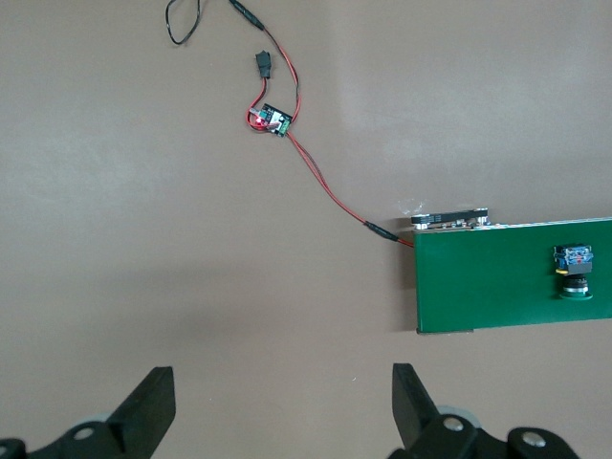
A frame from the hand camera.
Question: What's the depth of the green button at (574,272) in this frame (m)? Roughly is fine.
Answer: 0.52 m

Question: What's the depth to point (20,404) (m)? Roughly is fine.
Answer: 0.64 m

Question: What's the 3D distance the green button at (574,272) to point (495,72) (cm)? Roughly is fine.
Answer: 32 cm

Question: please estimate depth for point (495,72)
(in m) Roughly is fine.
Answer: 0.57 m

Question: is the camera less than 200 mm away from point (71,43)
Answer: nope

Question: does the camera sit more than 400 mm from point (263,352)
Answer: yep

